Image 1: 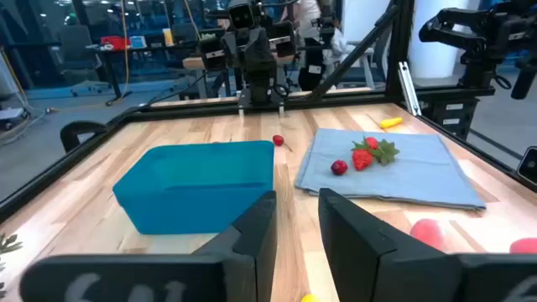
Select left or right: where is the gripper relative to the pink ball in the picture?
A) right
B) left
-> B) left
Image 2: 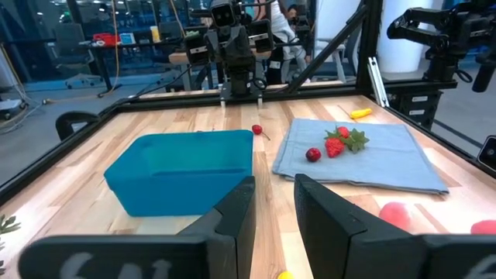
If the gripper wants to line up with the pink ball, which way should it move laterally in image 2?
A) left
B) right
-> B) right
